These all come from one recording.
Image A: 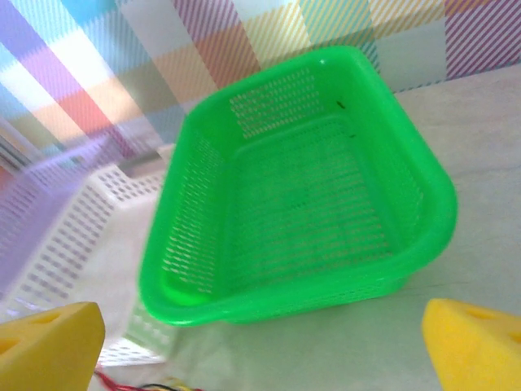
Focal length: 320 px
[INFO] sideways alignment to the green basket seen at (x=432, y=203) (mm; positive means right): +119
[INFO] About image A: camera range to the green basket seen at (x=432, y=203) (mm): 219
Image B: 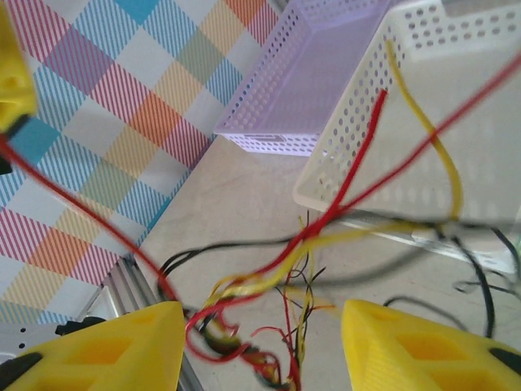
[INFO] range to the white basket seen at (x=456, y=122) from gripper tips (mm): 372
